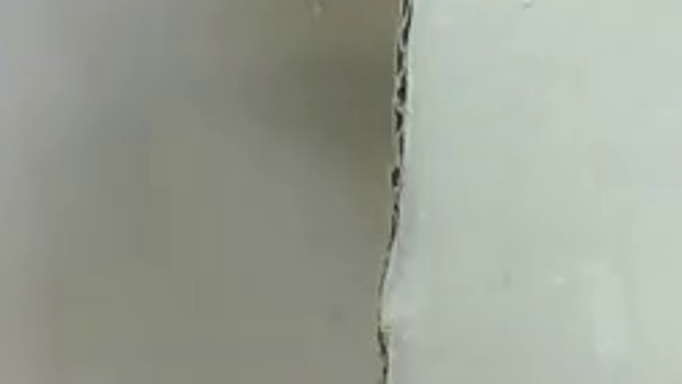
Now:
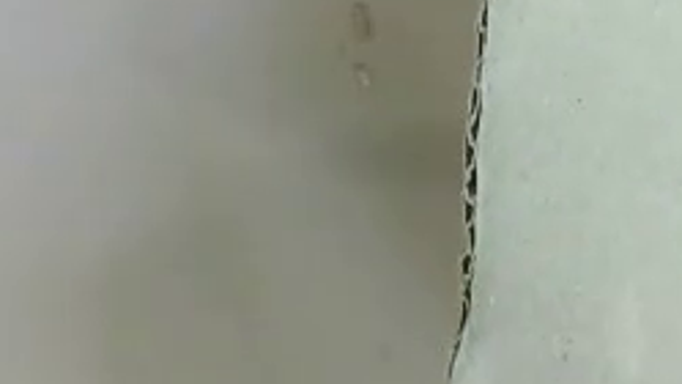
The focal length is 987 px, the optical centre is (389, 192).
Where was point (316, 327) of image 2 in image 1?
[257, 281]
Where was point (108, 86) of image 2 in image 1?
[32, 17]
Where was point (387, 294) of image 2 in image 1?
[334, 245]
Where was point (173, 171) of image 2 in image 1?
[103, 110]
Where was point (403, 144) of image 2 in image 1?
[353, 81]
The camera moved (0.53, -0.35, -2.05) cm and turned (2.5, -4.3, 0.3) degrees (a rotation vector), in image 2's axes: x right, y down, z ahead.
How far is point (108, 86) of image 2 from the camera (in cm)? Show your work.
Match in image 1: (32, 17)
Lens distortion: too large to triangulate
Depth ~ 25.2 cm
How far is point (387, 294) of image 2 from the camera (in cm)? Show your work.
Match in image 1: (334, 245)
Lens distortion: small
Corrected for the turn = (334, 245) rotated by (-2.5, 4.3, -0.3) degrees = (408, 288)
Parallax in x = 408 - 387 = 21 px
Pixels from centre = 408 - 389 = 19 px
Depth = (focal length * move right - pixels from centre * move ahead) / parallax = (987 * 0.53 - 19 * (-2.05)) / 21 = (523.11 - (-38.95)) / 21 = 562.06 / 21 = 26.8 cm
